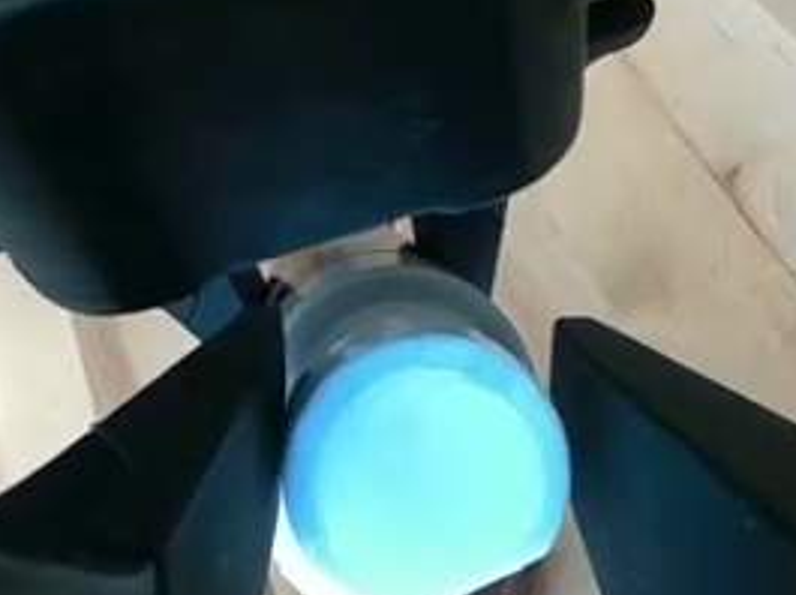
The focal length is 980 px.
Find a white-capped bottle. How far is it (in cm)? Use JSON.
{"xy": [410, 467], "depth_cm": 8.8}
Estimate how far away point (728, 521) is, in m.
0.069
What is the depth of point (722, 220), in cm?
27.9
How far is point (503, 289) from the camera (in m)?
0.300
